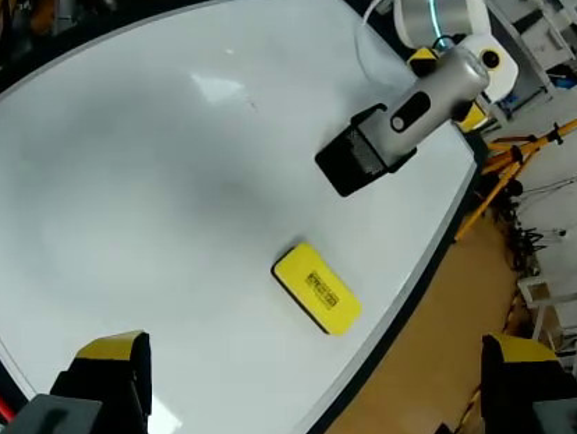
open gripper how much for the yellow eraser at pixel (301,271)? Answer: approx. 2.1 inches
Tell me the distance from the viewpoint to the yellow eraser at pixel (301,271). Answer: approx. 12.2 inches
